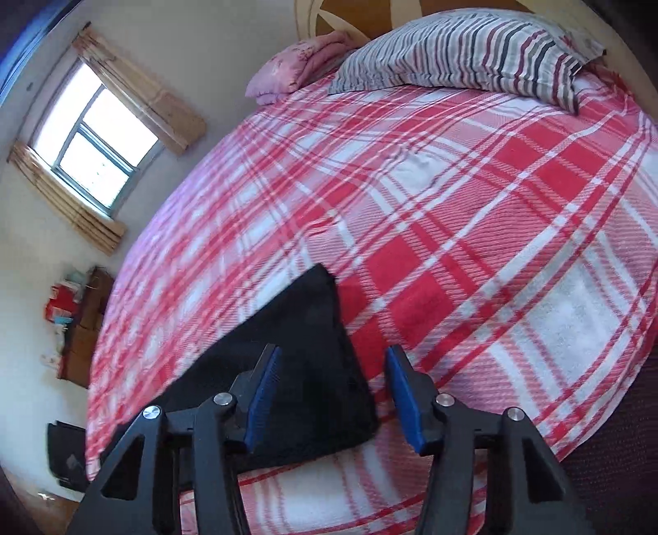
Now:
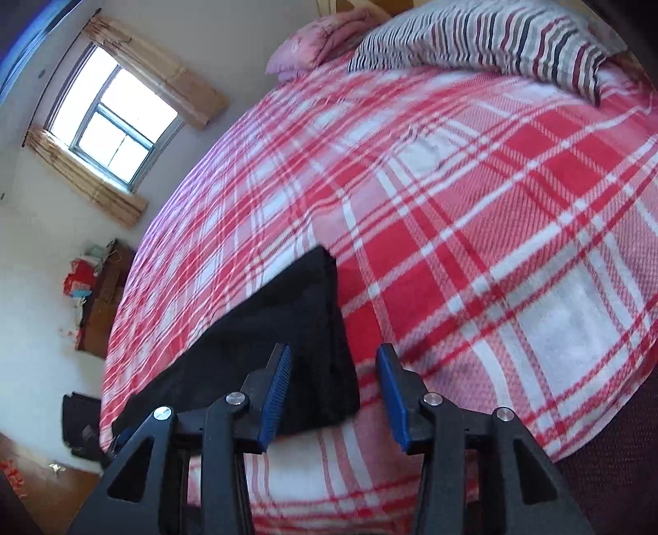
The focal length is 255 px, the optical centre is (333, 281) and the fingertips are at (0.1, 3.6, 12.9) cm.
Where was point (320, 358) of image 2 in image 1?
[328, 375]
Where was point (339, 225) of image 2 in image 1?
[335, 244]
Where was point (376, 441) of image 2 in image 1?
[396, 457]
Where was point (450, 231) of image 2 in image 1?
[452, 242]
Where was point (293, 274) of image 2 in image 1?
[295, 293]
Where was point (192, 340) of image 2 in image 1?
[181, 368]
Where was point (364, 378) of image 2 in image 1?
[379, 394]
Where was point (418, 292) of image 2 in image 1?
[427, 301]
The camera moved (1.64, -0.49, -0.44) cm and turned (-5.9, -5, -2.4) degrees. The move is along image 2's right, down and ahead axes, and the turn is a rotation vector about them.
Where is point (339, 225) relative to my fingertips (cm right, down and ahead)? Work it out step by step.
Match in image 1: (335, 244)
Lens distortion: small
With the camera's turn undone = (335, 244) rotated by (5.9, 5, 2.4) degrees = (360, 217)
Disparity in x = 360 - 339 = 21 px
Pixels from centre = 360 - 333 = 27 px
Depth = (focal length × move right - pixels from centre × move ahead) / disparity = (255 × 1.64 - 27 × (-0.44)) / 21 = (418.2 - (-11.88)) / 21 = 430.08 / 21 = 20.5 cm
Right of the camera = (x - centre x) × depth / focal length = (339 - 333) × 20.5 / 255 = 0.5 cm
Down from the camera = (y - centre y) × depth / focal length = (225 - 281) × 20.5 / 255 = -4.5 cm
From the fingertips = (right, down, depth) - fingertips = (0.5, -4.5, 20.5) - (0.1, 3.6, 12.9) = (0.4, -8.1, 7.6) cm
Would closing now pinch that exact spot? no
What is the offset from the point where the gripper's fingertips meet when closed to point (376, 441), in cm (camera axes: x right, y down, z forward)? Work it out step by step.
Match in image 1: (396, 457)
Lens distortion: too large to triangulate
Estimated depth ≈ 11.0 cm
Right of the camera ≈ 2.2 cm
Down from the camera ≈ 8.2 cm
From the fingertips = (right, down, depth) - fingertips = (2.2, 8.2, 11.0) - (0.1, 3.6, 12.9) = (2.1, 4.6, -1.9) cm
Would closing now pinch that exact spot? no
